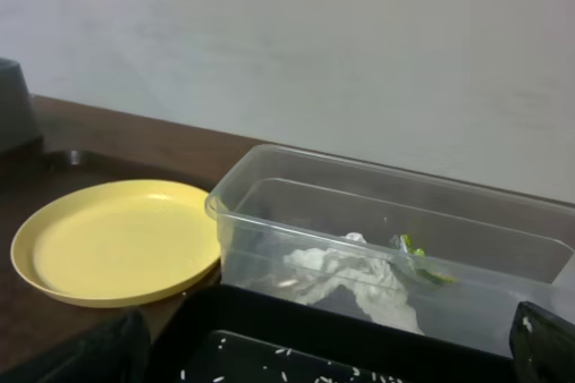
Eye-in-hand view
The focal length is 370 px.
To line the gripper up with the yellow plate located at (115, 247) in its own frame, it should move 19.7 cm to the left and 11.1 cm down.
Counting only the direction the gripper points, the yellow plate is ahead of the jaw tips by 22.3 cm.
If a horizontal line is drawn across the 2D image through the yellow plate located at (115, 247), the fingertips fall below it.
